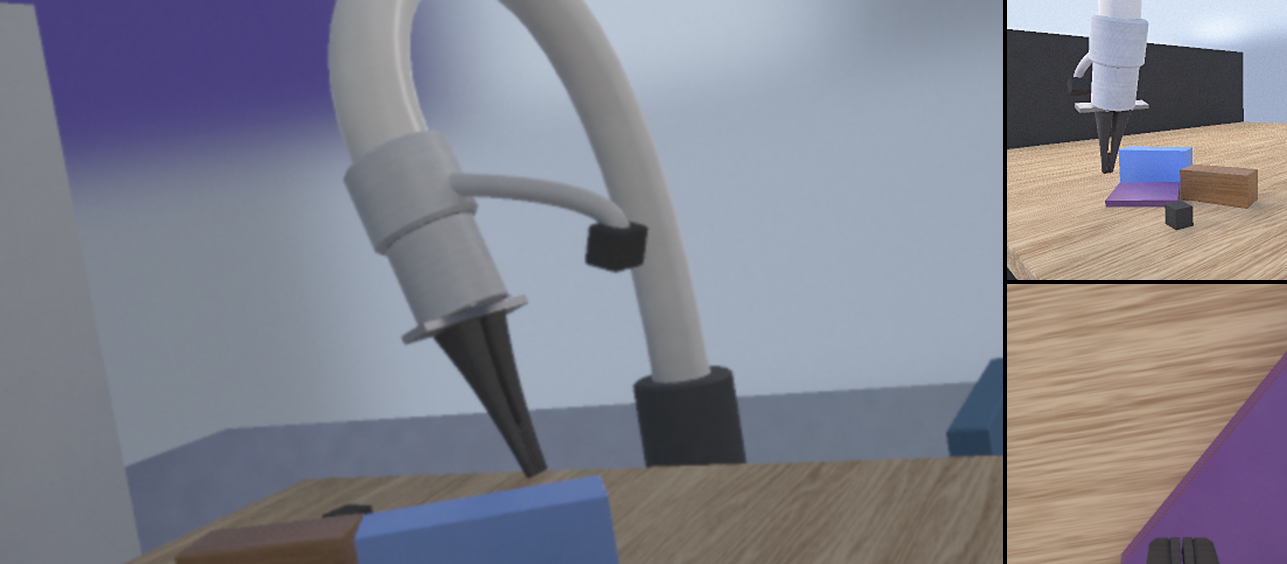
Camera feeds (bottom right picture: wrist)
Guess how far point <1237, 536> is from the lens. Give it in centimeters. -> 16.5 centimetres.
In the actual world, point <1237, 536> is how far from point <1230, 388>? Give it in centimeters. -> 4.9 centimetres.
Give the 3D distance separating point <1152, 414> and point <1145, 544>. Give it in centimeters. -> 4.4 centimetres.
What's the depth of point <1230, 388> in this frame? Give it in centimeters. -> 16.0 centimetres.
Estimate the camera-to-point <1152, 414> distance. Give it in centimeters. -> 16.2 centimetres.
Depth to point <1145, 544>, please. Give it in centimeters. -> 16.6 centimetres.
